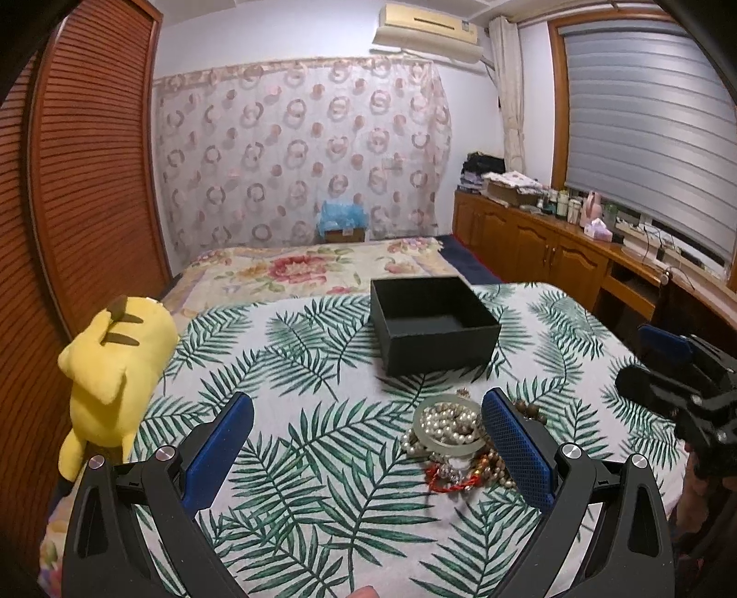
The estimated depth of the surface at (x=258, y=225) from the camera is 1991 mm.
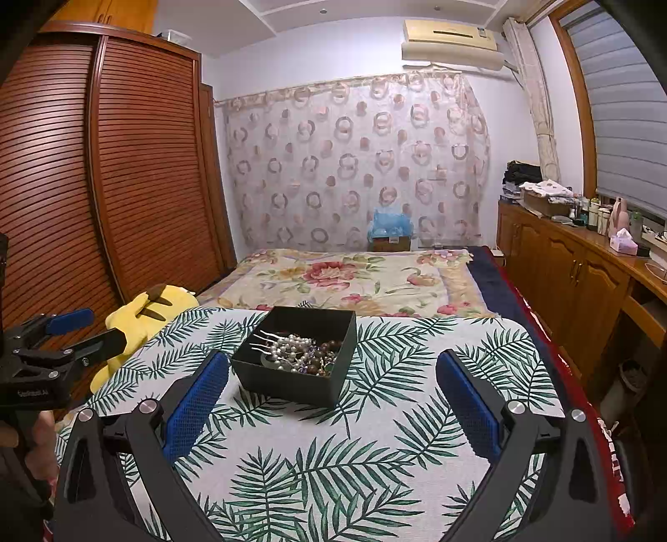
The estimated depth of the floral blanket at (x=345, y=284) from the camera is 1204 mm.
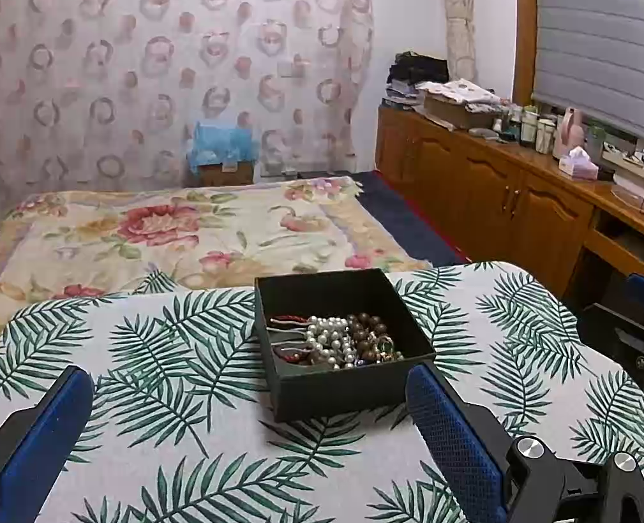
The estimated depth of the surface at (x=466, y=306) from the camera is 451 mm.
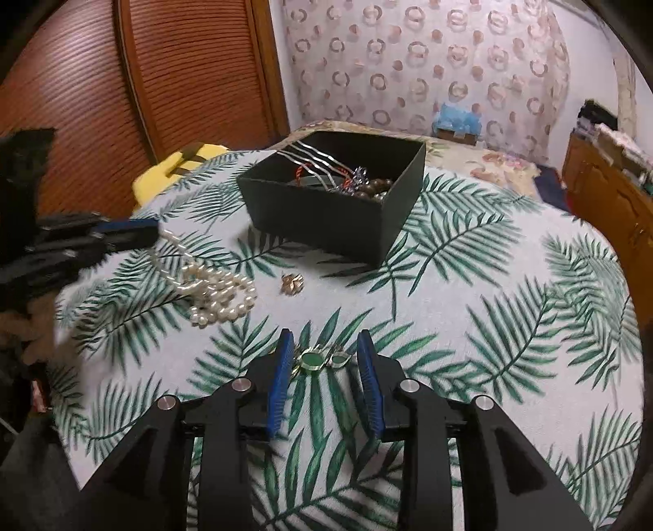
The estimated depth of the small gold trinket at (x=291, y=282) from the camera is 176 mm.
